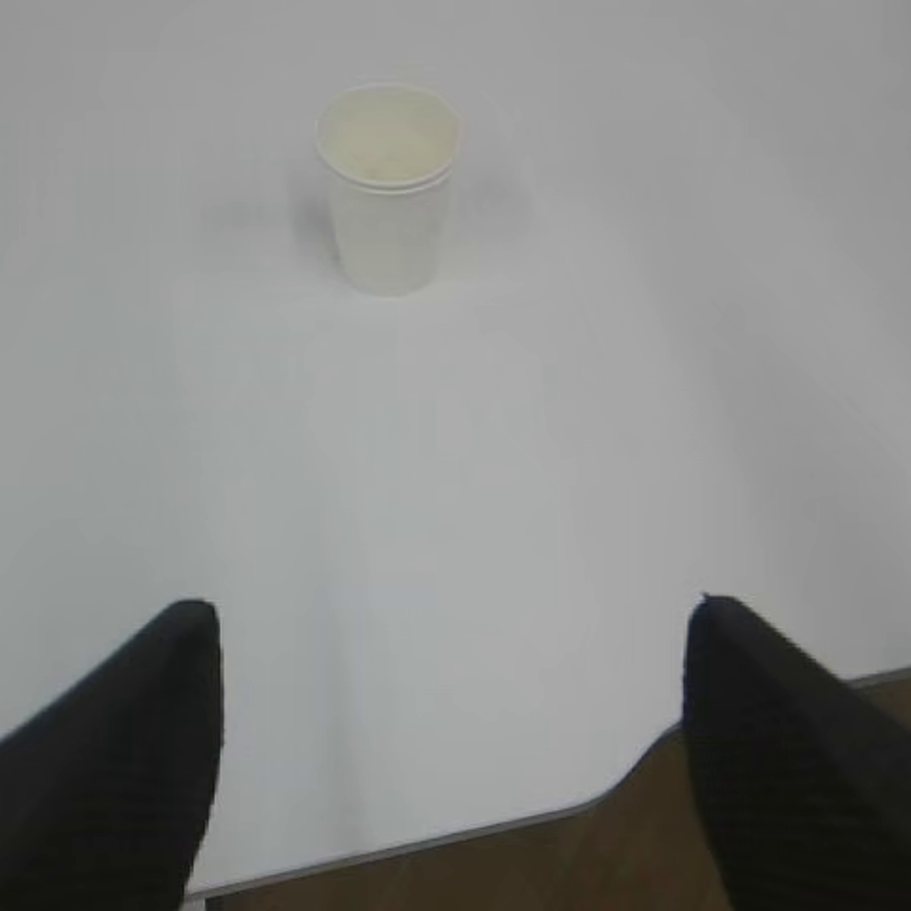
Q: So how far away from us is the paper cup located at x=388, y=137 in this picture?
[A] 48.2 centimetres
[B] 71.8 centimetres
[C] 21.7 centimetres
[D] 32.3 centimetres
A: [A] 48.2 centimetres
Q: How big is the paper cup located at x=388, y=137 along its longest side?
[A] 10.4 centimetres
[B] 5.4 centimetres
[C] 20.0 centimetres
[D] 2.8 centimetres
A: [A] 10.4 centimetres
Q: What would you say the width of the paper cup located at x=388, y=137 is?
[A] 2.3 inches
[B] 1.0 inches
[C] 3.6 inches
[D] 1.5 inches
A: [A] 2.3 inches
